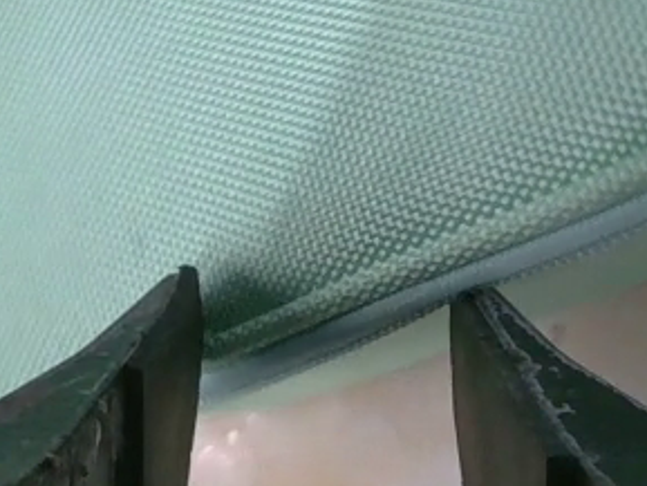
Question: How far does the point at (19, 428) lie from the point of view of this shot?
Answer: 9 cm

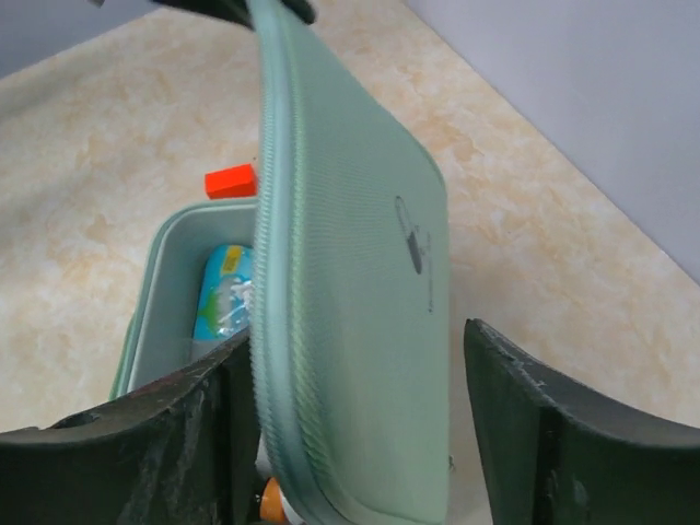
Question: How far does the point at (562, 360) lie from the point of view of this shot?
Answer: 39 cm

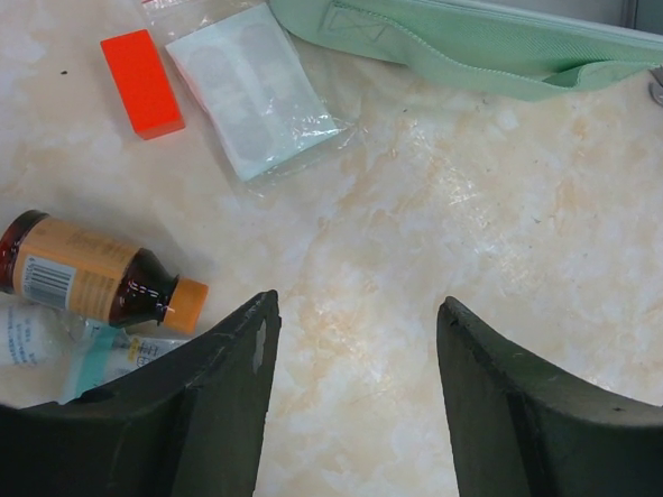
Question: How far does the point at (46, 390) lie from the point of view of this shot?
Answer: 28 cm

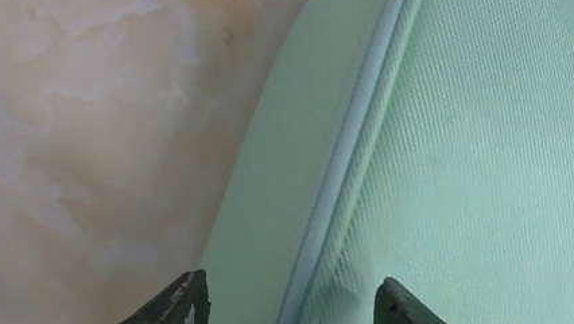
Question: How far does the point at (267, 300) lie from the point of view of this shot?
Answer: 15 cm

